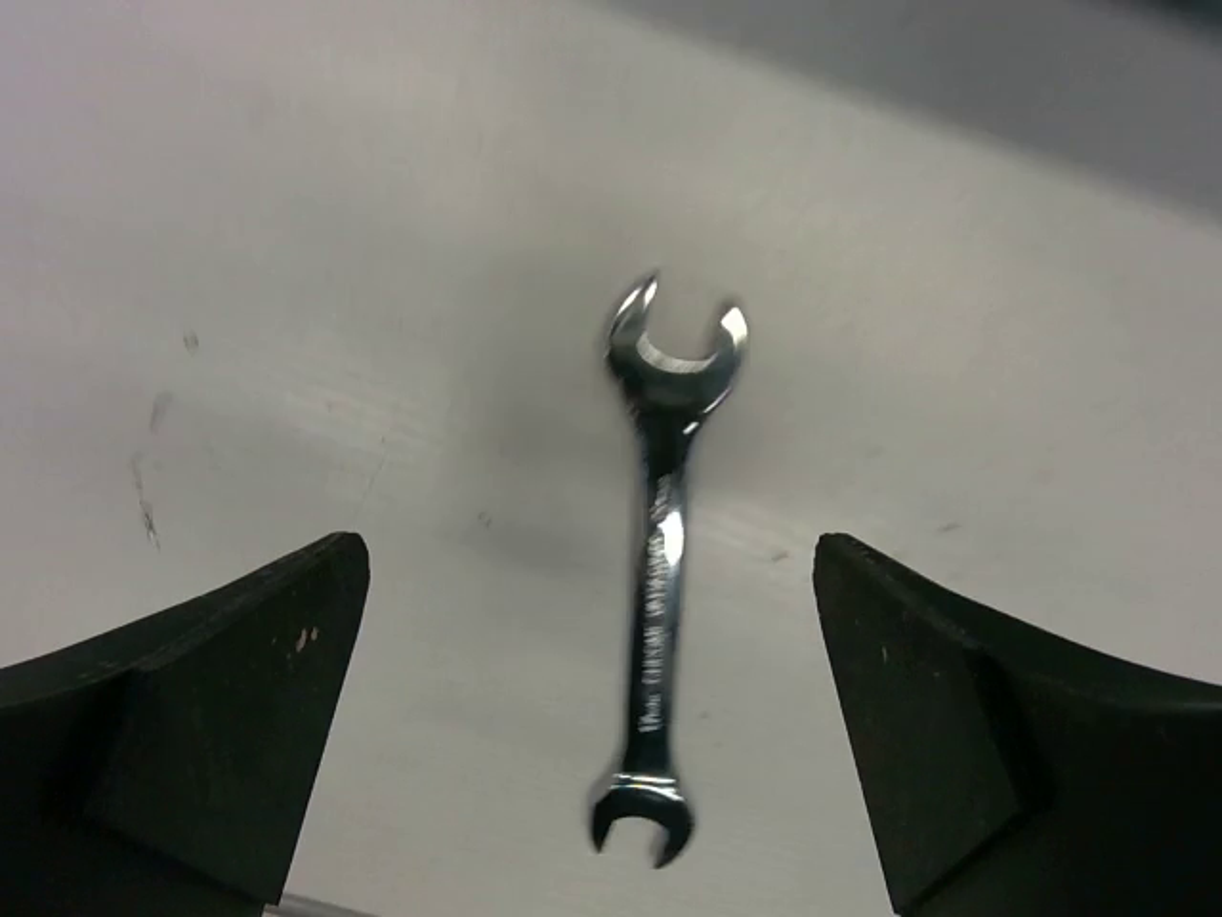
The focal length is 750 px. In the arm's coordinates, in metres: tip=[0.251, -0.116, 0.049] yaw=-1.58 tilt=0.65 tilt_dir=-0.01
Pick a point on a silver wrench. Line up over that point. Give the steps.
Silver wrench: pixel (663, 598)
Spot straight below the gripper: (595, 485)
Offset right in the picture ≈ 0.018 m
Offset up in the picture ≈ -0.033 m
Picture right, in the arm's axes = (cos(yaw), sin(yaw)) = (cos(-1.58), sin(-1.58)) = (-0.009, -1.000)
Picture up, in the arm's axes = (-sin(yaw), cos(yaw)) = (1.000, -0.009)
Move = offset right * picture right + offset up * picture up = 0.018 * (-0.009, -1.000) + (-0.033) * (1.000, -0.009) = (-0.033, -0.018) m
New position = tip + move = (0.251, -0.116) + (-0.033, -0.018) = (0.218, -0.134) m
Distance to move = sqrt((-0.033)^2 + (-0.018)^2) = 0.038 m
Lined up to begin with (within 0.02 m)? 0.038 >= 0.02, so no
